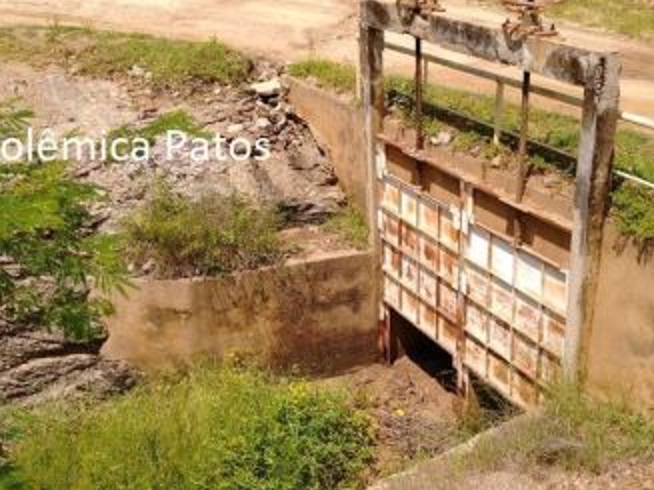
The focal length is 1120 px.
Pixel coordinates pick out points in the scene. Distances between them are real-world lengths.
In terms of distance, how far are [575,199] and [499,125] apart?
64.2 inches

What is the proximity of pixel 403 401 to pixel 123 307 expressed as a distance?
343 centimetres

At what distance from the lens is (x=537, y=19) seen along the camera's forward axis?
9977 millimetres

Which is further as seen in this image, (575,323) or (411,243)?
(411,243)

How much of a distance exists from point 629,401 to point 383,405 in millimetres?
3652

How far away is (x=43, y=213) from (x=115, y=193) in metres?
8.40

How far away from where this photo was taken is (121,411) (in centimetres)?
1146

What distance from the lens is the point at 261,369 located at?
12801 mm

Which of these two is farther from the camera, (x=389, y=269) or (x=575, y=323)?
(x=389, y=269)

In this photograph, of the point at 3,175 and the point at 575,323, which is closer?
the point at 3,175

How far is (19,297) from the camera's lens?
5.22m

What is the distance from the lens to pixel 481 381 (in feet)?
39.9

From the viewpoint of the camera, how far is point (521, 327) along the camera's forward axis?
11172mm

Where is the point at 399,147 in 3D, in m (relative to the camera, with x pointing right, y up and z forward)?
(0.82, 1.11, 12.69)

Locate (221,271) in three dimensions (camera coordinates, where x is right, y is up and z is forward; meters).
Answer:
(-1.20, -0.30, 12.75)

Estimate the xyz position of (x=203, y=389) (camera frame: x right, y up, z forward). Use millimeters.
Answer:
(-1311, -1524, 11836)

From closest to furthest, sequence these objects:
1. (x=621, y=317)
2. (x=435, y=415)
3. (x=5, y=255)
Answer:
(x=5, y=255), (x=621, y=317), (x=435, y=415)

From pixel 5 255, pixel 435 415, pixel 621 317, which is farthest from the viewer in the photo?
pixel 435 415

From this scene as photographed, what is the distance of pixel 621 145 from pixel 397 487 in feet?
15.5

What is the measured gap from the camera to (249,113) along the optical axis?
48.0 feet

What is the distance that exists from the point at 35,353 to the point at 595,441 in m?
5.96

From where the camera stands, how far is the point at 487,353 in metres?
11.8

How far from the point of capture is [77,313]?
5.10 m
